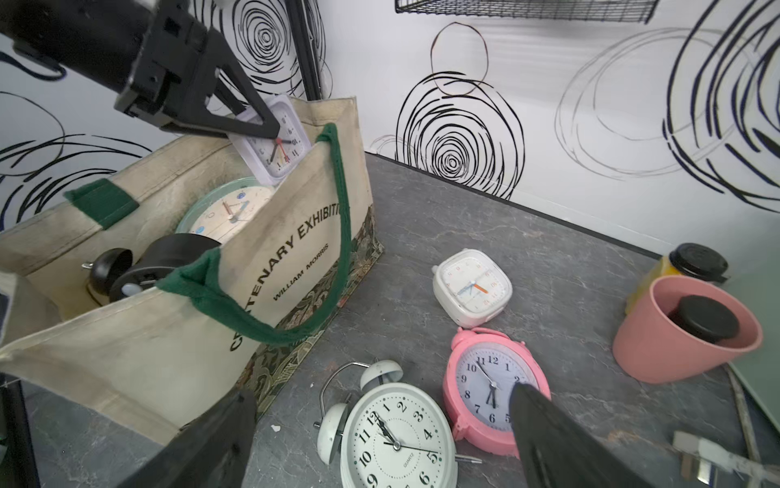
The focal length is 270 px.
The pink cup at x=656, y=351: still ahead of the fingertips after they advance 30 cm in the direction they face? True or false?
False.

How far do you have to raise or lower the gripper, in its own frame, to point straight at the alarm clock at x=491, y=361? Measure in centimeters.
It's 16.9 cm down in the gripper's frame.

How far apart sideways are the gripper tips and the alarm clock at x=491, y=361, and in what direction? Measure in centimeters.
From here, 12.6 cm to the right.

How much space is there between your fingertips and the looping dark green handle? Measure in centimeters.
13.4 cm from the fingertips.

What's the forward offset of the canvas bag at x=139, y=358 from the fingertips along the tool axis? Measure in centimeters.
6.1 cm along the approach axis.

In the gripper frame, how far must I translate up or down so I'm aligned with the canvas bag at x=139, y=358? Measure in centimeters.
Move 5.1 cm down.

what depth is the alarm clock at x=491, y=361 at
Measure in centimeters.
Estimated at 31.7 cm.

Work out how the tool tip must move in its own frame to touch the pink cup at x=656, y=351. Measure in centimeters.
It's 27.6 cm to the right, 12.6 cm down and 14.0 cm forward.

